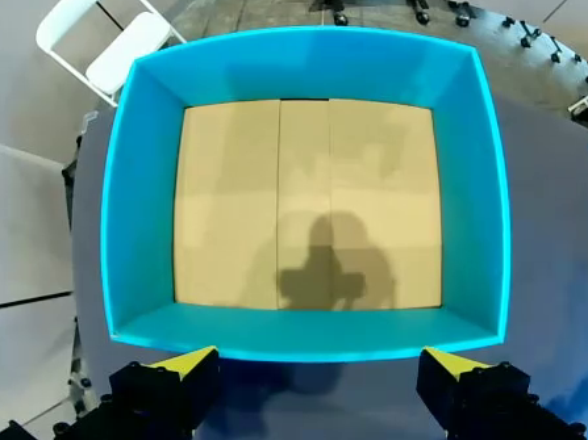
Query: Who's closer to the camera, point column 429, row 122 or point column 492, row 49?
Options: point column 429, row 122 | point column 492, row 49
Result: point column 429, row 122
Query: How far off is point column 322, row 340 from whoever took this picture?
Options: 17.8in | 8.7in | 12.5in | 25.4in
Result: 8.7in
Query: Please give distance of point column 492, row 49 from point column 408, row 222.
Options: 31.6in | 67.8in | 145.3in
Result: 67.8in
